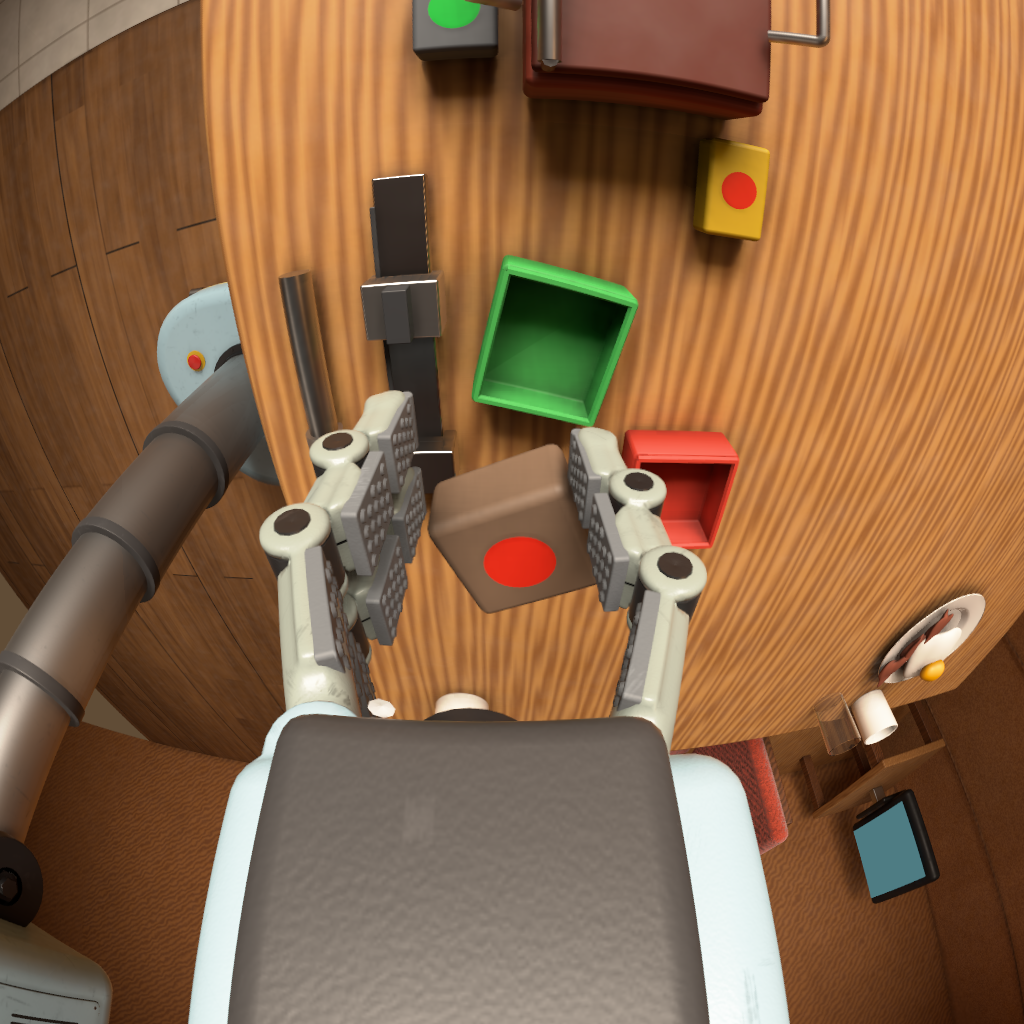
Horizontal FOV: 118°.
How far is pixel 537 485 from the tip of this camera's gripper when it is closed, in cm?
1.5

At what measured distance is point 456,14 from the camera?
18.1 cm

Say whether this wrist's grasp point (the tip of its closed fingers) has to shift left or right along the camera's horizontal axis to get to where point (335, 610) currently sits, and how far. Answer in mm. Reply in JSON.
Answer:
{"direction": "left", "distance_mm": 24}

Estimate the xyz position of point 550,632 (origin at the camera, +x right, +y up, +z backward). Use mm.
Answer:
(45, -140, -566)

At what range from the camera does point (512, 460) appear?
0.543ft

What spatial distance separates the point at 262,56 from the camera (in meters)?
0.202

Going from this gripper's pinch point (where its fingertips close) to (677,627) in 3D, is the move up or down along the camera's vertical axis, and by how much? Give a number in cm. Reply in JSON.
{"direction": "down", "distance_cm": 3.5}

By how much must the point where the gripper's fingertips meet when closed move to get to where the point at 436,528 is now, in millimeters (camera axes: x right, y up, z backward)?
(-19, -18, -11)

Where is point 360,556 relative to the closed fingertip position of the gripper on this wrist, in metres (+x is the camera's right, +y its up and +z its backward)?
(-0.027, -0.022, 0.044)

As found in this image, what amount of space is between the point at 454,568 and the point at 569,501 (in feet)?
0.151

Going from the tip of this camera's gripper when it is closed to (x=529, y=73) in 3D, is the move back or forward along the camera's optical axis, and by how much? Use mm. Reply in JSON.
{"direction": "forward", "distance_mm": 48}

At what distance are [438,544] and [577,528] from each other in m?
0.045

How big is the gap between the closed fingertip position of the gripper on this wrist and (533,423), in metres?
0.257

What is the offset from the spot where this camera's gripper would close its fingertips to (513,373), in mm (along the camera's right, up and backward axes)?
(6, 91, -217)

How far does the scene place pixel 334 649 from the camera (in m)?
0.069

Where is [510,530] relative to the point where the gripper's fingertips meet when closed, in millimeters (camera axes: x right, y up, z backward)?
(5, -18, -10)

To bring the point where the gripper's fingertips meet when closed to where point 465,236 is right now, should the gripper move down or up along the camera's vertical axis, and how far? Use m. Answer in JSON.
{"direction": "up", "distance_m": 0.174}

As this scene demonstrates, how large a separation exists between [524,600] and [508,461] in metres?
0.050

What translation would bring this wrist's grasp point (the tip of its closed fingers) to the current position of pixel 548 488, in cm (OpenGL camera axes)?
(1.6, -0.6, -0.2)

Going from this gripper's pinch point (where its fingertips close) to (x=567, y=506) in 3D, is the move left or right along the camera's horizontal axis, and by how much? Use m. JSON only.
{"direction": "right", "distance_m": 0.022}
